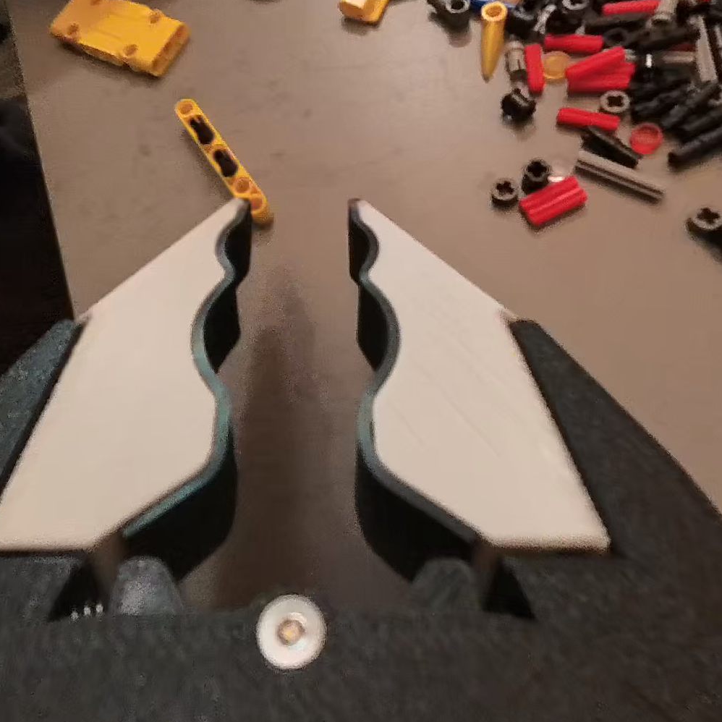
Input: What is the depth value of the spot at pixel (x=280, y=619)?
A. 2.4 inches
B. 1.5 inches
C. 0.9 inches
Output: A
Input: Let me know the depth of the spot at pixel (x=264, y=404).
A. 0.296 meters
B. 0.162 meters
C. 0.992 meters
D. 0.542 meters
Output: B
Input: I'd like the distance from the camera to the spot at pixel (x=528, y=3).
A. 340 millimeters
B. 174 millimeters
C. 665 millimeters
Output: B
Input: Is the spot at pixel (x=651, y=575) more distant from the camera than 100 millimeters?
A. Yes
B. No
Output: B
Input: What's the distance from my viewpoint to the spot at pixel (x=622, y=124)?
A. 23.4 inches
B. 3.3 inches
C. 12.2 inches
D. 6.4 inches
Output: D
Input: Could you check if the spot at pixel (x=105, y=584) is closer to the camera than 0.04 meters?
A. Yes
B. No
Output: B
